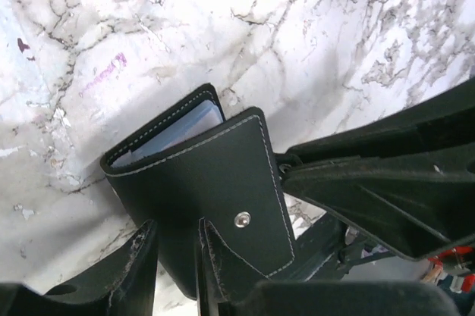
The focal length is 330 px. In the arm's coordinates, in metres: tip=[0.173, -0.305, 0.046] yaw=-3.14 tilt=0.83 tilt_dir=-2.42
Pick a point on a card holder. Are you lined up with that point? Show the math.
Card holder: at (208, 179)
Spot straight below the gripper: (168, 221)
Error right in the image ~ 0.016 m
Error up in the image ~ 0.020 m
Image right, in the arm's axes = (cos(yaw), sin(yaw)) = (cos(-3.14), sin(-3.14)) = (-1.000, -0.002)
Image up, in the arm's axes = (-sin(yaw), cos(yaw)) = (0.002, -1.000)
Move = error right * image right + error up * image up = 0.016 * (-1.000, -0.002) + 0.020 * (0.002, -1.000) = (-0.016, -0.020) m
Target = tip + move = (0.173, -0.305) + (-0.016, -0.020) = (0.157, -0.325) m
Distance to move = sqrt((-0.016)**2 + (-0.020)**2) = 0.026 m
Lined up (within 0.02 m)? 0.026 >= 0.02, so no
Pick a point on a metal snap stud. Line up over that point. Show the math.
Metal snap stud: at (243, 217)
Spot straight below the gripper: (168, 221)
Error right in the image ~ 0.036 m
Error up in the image ~ -0.003 m
Image right, in the arm's axes = (cos(yaw), sin(yaw)) = (cos(-3.14), sin(-3.14)) = (-1.000, -0.002)
Image up, in the arm's axes = (-sin(yaw), cos(yaw)) = (0.002, -1.000)
Move = error right * image right + error up * image up = 0.036 * (-1.000, -0.002) + (-0.003) * (0.002, -1.000) = (-0.036, 0.003) m
Target = tip + move = (0.173, -0.305) + (-0.036, 0.003) = (0.137, -0.302) m
Distance to move = sqrt((-0.036)**2 + 0.003**2) = 0.036 m
Lined up already (within 0.02 m)? 0.036 >= 0.02, so no
